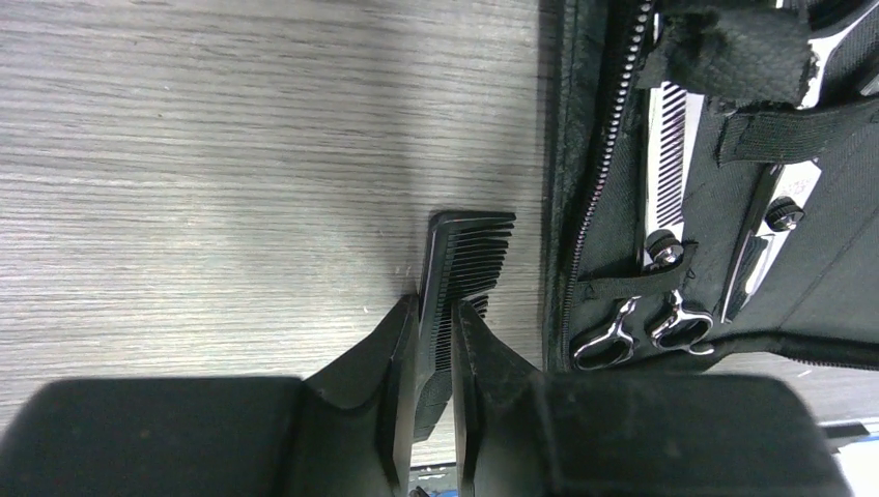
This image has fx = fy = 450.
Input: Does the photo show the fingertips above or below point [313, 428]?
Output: Above
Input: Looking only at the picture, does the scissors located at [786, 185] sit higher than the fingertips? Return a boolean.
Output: True
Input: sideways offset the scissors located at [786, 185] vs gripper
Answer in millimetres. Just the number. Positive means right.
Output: 96
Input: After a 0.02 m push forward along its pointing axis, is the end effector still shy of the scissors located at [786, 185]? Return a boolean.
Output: False
